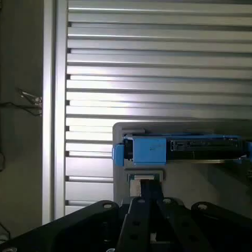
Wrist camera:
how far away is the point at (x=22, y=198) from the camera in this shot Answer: Roughly 118.7 centimeters.
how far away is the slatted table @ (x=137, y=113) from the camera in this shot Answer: Roughly 31.8 centimeters.
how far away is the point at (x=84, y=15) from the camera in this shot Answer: Roughly 31.7 centimeters.
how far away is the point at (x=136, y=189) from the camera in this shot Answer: Roughly 30.1 centimeters.
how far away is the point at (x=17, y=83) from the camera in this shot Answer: Roughly 114.6 centimeters.
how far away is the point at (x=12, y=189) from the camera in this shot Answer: Roughly 118.9 centimeters.
